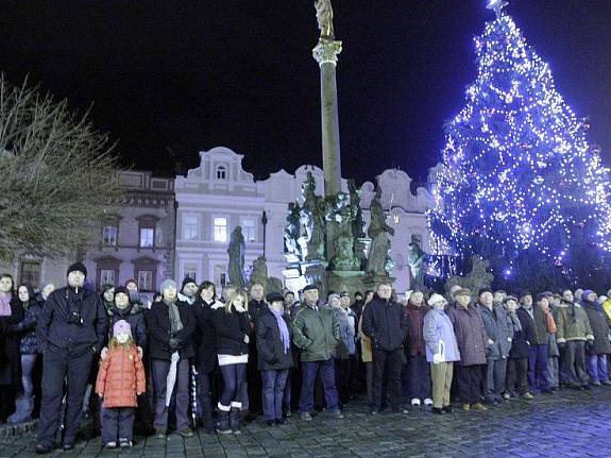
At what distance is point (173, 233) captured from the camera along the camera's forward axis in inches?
1470

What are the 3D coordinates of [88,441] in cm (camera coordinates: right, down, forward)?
(-284, 278, 747)

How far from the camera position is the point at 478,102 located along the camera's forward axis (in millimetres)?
27685

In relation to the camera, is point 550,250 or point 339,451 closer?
point 339,451

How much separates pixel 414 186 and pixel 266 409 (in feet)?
124

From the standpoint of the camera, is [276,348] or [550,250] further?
[550,250]

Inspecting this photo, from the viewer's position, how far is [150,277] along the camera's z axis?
121 ft

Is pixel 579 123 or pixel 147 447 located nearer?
pixel 147 447

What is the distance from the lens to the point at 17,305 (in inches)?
336

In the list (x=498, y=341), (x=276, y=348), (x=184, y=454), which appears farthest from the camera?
(x=498, y=341)

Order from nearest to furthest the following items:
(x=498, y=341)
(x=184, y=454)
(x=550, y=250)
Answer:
(x=184, y=454) → (x=498, y=341) → (x=550, y=250)

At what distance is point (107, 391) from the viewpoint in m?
6.97

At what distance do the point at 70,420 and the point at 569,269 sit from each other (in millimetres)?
22892

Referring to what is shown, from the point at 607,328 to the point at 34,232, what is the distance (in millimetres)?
16252

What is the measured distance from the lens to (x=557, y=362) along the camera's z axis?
12.3m

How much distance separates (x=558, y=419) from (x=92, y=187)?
59.7ft

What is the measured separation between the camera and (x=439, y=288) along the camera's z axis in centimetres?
2765

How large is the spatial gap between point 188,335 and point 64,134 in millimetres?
13623

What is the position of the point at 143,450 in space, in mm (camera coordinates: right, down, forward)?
(-1958, 2677, 6925)

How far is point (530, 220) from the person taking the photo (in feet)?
83.7

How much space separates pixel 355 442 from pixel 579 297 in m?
8.84

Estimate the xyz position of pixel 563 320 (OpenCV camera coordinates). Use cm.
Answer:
(558, 198, 1258)

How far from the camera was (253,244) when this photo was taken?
3803 cm
